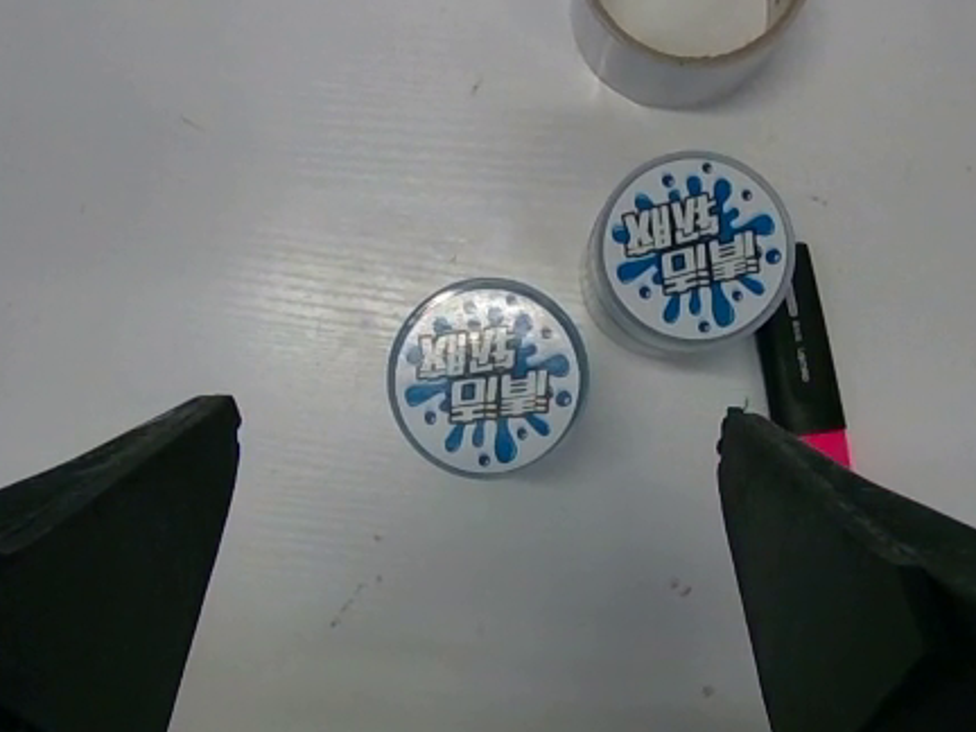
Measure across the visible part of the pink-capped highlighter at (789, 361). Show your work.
Physical size: about 2.6 cm
Opposite edges: (762, 367), (830, 353)
Apparent size = sqrt((830 - 762)^2 + (367 - 353)^2) = 69 px
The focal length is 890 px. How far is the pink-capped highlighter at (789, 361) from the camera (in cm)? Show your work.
Distance = focal length * physical size / apparent size = 890 * 2.6 / 69 = 33.5 cm
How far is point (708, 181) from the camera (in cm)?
28.2
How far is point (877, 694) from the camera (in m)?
0.08
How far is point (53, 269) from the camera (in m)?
0.35
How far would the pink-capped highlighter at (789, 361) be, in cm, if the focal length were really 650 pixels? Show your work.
Distance = focal length * physical size / apparent size = 650 * 2.6 / 69 = 24.5 cm
